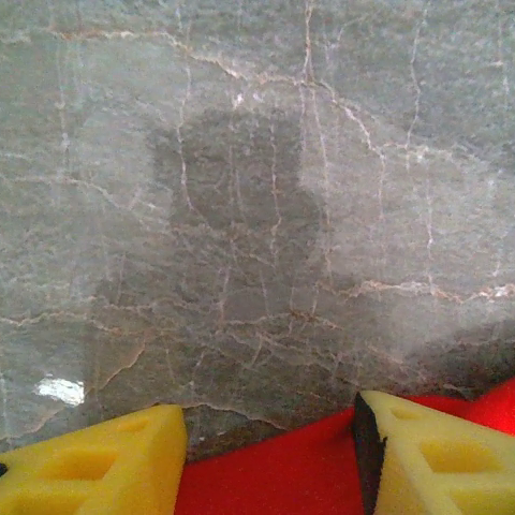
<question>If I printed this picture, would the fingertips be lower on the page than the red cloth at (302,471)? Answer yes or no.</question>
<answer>No.</answer>
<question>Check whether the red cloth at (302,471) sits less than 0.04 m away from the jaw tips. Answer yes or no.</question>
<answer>Yes.</answer>
